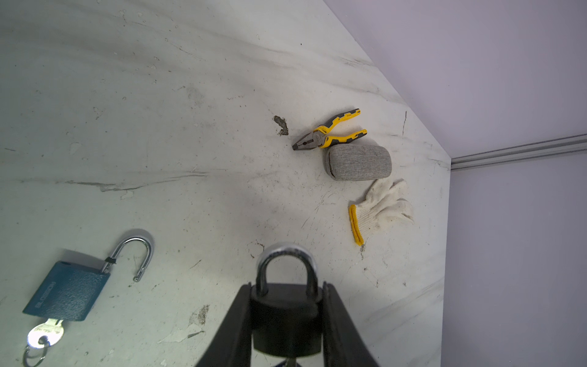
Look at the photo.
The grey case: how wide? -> 0.057 m.
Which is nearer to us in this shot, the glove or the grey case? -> The grey case.
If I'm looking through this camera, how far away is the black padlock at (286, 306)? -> 0.080 m.
